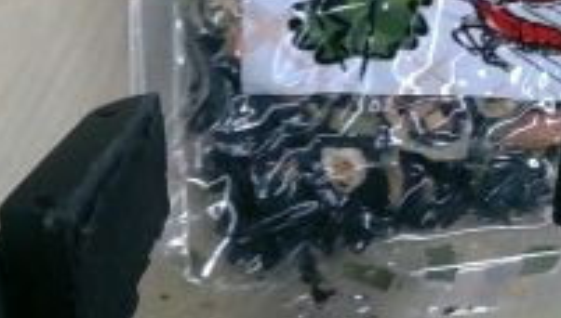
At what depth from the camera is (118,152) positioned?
0.258 feet

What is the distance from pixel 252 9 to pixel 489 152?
0.07 metres

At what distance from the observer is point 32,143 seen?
15.0 cm

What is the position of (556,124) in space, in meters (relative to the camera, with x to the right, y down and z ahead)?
(0.069, -0.009, 0.148)

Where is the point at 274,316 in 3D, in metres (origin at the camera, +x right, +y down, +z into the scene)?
(-0.001, 0.034, 0.138)

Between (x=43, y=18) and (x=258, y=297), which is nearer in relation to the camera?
(x=258, y=297)

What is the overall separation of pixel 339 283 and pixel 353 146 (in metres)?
0.03

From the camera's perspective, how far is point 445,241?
0.14 metres

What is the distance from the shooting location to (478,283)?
5.86 inches

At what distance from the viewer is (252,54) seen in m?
0.14

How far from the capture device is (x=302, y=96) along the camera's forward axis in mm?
142

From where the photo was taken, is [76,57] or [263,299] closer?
[263,299]

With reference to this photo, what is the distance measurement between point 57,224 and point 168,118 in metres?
0.08

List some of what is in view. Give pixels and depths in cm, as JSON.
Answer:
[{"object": "bag", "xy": [417, 12], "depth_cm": 14.5}]

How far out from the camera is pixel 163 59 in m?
0.15

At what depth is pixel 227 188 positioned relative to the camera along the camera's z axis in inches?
5.44
